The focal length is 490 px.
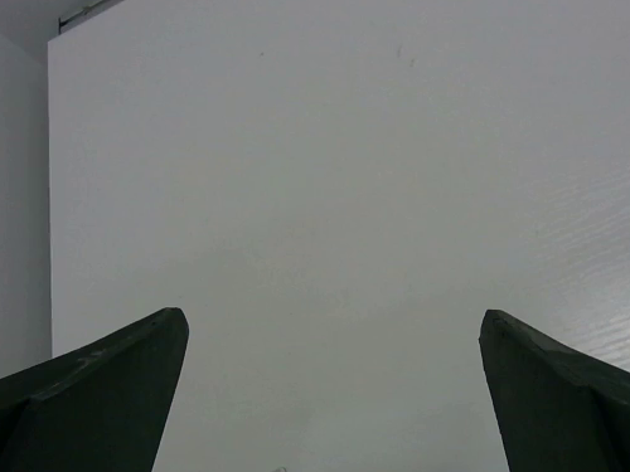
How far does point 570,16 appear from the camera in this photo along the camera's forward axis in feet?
1.129

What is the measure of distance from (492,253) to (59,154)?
16.47 inches

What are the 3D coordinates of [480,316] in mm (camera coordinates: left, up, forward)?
(-103, -50, 297)

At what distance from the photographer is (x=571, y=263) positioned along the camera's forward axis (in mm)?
287

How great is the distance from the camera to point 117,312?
0.406m

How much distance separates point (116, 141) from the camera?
1.556ft

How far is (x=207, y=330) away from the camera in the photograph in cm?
36.9

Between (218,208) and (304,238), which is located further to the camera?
(218,208)

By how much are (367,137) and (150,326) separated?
0.905ft

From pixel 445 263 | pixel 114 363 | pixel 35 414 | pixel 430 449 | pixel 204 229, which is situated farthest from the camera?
pixel 204 229

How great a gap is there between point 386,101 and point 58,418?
0.335 m

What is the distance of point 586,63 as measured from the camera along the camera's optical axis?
1.075 feet

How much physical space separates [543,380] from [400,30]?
35.6cm

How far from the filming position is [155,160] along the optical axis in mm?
448

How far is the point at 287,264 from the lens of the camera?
0.361 meters

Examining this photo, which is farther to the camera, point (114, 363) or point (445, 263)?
point (445, 263)

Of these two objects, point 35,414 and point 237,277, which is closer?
point 35,414

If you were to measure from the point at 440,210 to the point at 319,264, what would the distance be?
9.2 cm

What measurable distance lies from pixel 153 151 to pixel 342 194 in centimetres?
19.1

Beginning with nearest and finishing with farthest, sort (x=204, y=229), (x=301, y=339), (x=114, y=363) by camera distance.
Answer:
1. (x=114, y=363)
2. (x=301, y=339)
3. (x=204, y=229)

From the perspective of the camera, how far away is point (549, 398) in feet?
0.307

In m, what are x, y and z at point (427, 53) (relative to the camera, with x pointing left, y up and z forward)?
(-0.087, 0.139, 0.379)

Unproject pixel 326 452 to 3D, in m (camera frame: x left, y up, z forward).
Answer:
(-0.008, -0.137, 0.304)
